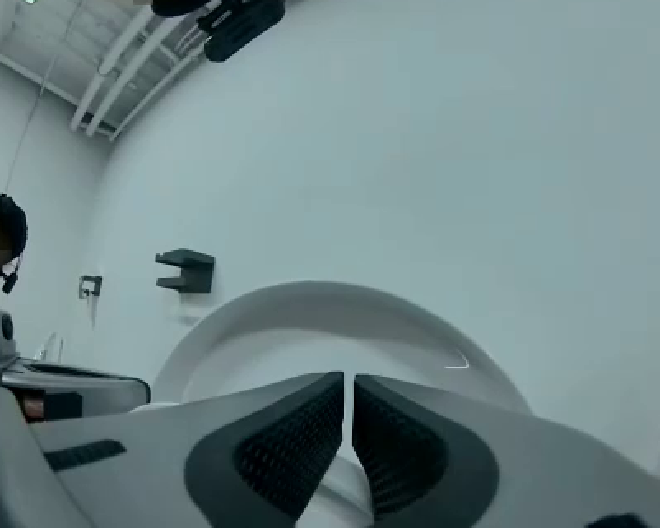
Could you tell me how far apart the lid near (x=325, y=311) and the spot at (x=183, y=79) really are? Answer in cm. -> About 190.6 centimetres.
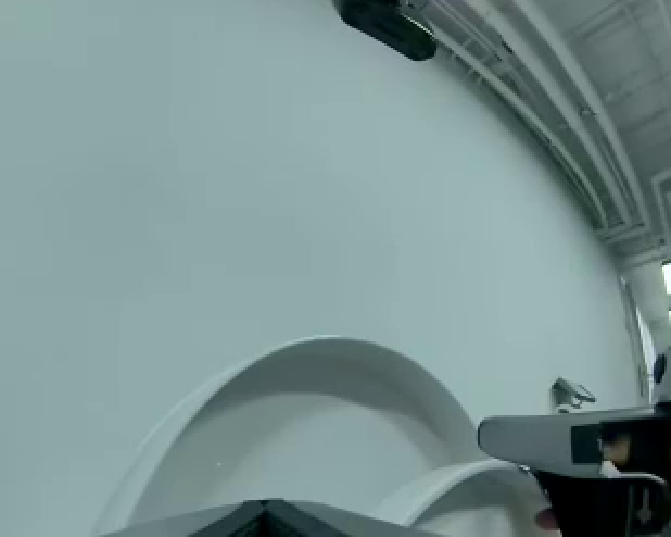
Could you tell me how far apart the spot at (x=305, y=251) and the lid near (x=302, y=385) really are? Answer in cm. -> About 29.8 centimetres.
